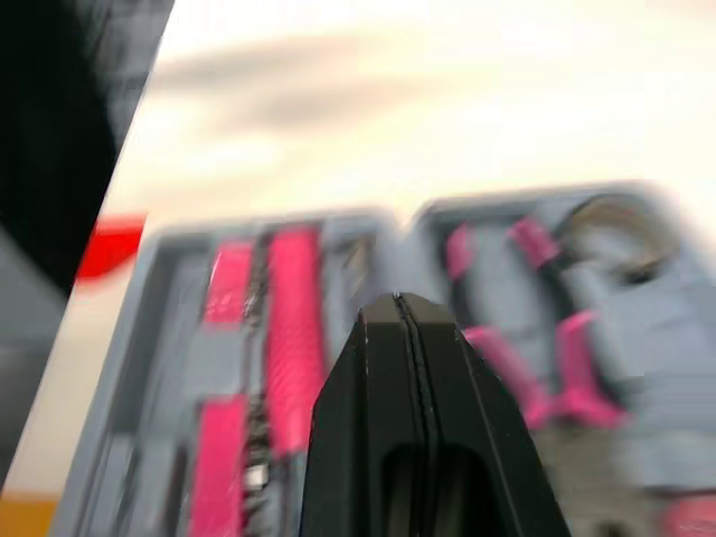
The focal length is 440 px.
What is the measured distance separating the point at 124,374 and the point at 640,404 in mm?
190

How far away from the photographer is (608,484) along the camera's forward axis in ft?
0.43

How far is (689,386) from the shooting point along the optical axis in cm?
15.8

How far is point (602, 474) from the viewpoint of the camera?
0.14 metres

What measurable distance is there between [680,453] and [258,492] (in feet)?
0.45

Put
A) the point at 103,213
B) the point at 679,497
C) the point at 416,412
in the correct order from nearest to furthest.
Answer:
the point at 416,412 → the point at 679,497 → the point at 103,213

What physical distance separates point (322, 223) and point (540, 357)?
11.8 centimetres

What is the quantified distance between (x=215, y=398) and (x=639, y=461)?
14.4 centimetres

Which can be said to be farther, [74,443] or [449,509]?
[74,443]

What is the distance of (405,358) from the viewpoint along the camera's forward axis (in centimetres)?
6.9

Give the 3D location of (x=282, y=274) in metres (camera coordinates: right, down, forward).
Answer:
(-0.034, 0.002, 0.195)

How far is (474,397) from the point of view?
0.210 ft

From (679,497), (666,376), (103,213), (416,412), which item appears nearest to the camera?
(416,412)

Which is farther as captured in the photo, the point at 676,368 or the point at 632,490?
the point at 676,368

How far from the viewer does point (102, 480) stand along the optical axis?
0.15 m

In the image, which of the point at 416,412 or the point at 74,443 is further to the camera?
the point at 74,443

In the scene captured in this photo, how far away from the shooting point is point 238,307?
18.9 centimetres

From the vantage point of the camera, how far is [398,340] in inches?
2.86

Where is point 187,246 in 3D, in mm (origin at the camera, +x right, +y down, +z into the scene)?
(-85, -12, 217)

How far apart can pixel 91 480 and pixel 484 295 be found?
0.16 m

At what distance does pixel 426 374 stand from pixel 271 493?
0.329 feet

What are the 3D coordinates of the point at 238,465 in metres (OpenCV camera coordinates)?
(-0.039, 0.064, 0.143)

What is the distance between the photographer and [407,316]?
0.264 ft
